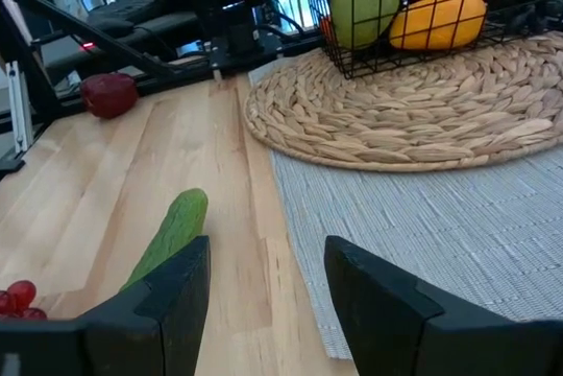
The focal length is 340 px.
Prompt: Counting pixel columns from the left edge, does the red fruit at pixel (21, 290) sit in a lower-numbered column than the cucumber?
Response: Yes.

Prompt: If fog creeps into the image from the top edge, which of the cucumber or the red fruit at pixel (21, 290) is swallowed first?
Response: The cucumber.

Prompt: Would the claim 'the cucumber sits to the left of the red fruit at pixel (21, 290) from the camera's view' be a mistake?
Response: Yes.

